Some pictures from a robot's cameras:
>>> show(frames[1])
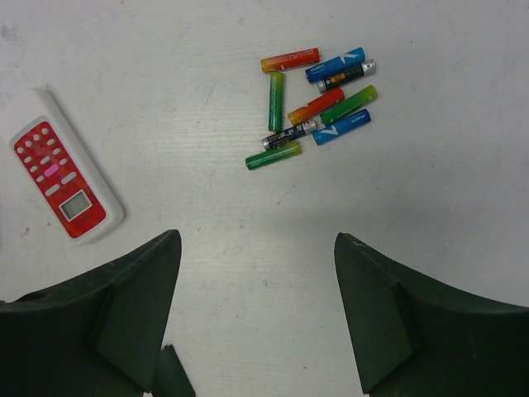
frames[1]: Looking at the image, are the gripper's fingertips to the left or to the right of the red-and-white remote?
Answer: right
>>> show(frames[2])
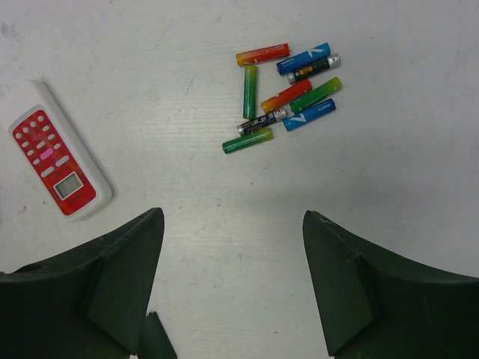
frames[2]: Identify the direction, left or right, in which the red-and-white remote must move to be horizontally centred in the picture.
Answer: right
